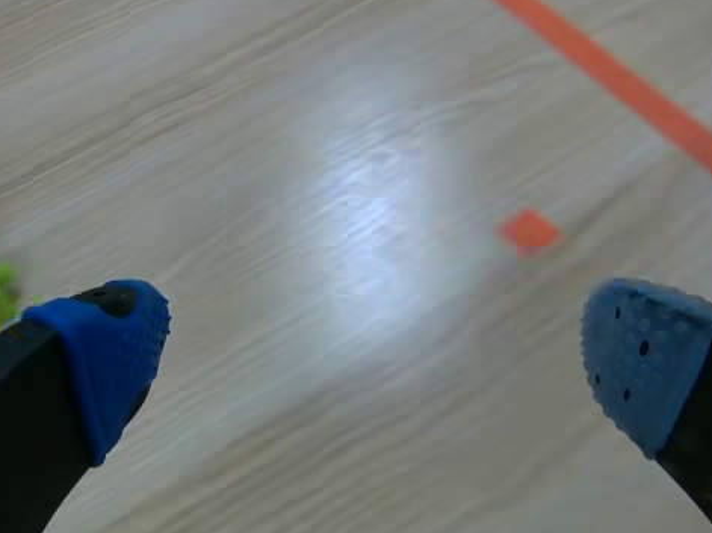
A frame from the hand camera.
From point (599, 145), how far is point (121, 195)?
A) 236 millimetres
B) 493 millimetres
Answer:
A
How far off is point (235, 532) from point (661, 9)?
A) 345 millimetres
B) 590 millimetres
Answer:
A
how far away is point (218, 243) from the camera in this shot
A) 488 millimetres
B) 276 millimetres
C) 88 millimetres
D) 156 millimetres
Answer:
B
